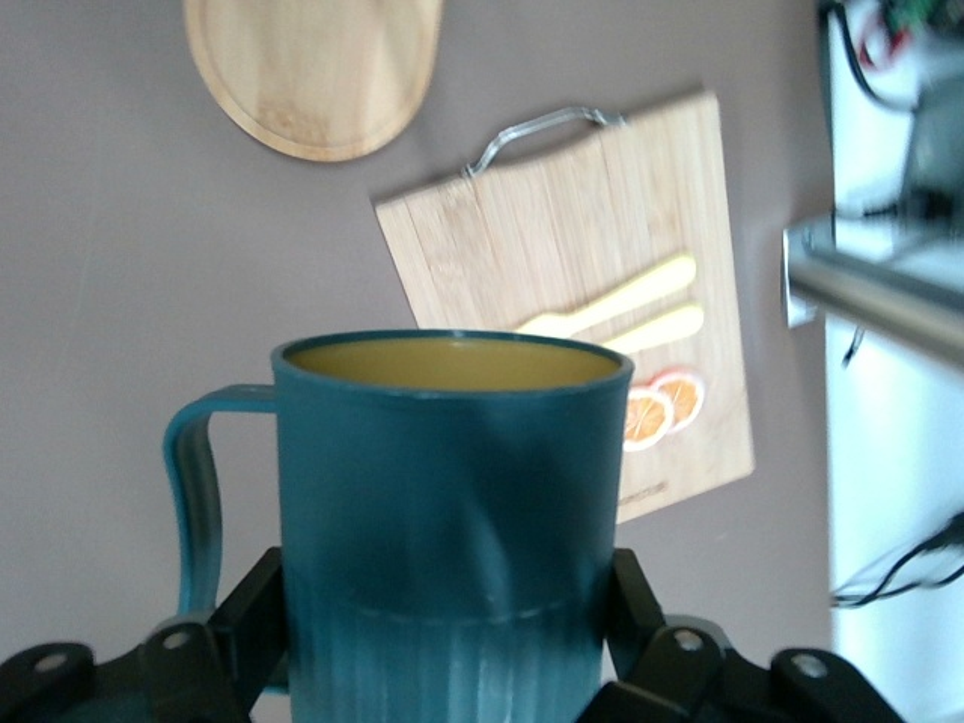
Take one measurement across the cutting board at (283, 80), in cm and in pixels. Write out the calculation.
True span: about 12.9 cm
Edges: (204, 80), (428, 80)
Span in the image = 428 - 204 = 224 px
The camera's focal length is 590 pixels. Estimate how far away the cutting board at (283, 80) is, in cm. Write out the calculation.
Depth = focal length * true span / span in the image = 590 * 12.9 / 224 = 34.0 cm
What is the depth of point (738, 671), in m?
0.107
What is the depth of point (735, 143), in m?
0.417
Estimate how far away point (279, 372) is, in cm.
11.0
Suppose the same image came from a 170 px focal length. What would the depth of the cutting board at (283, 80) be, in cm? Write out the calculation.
Depth = focal length * true span / span in the image = 170 * 12.9 / 224 = 9.8 cm
